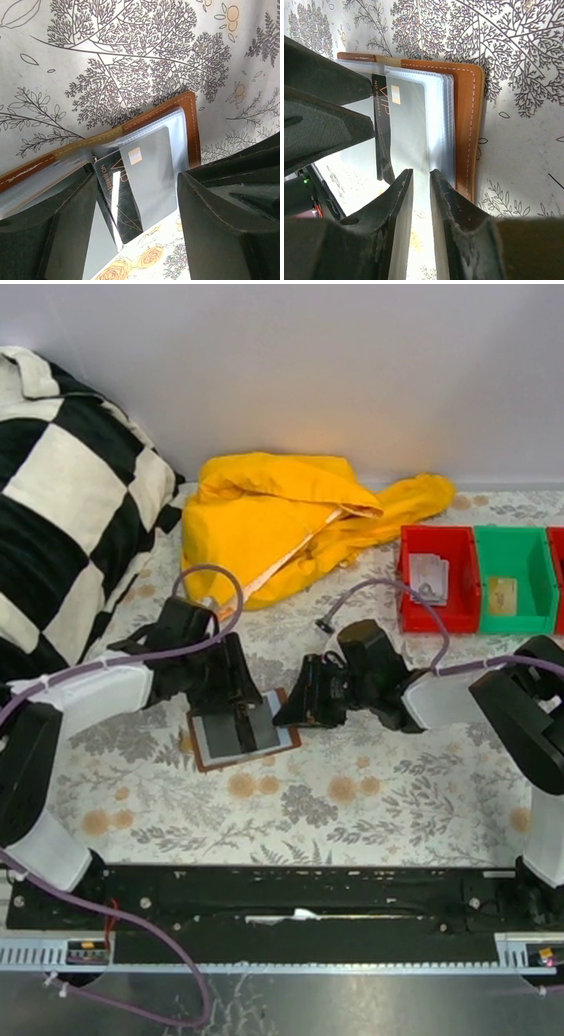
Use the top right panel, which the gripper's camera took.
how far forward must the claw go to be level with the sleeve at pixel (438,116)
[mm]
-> 13 mm
